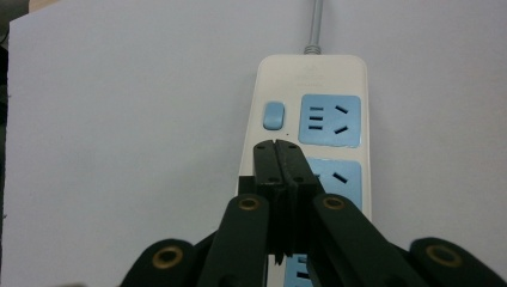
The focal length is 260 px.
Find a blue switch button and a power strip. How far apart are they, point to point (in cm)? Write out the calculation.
Blue switch button: pixel (275, 109), depth ≈ 15.8 cm
Power strip: pixel (309, 111), depth ≈ 15.6 cm
Gap in the image plane ≈ 2.0 cm
Depth gap = 15.8 - 15.6 = 0.2 cm
Distance = √(gap in the image plane² + depth gap²) = √(2.0² + 0.2²) = 2.0 cm
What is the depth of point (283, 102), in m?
0.161
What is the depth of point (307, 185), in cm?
7.7
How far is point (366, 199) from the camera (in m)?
0.130
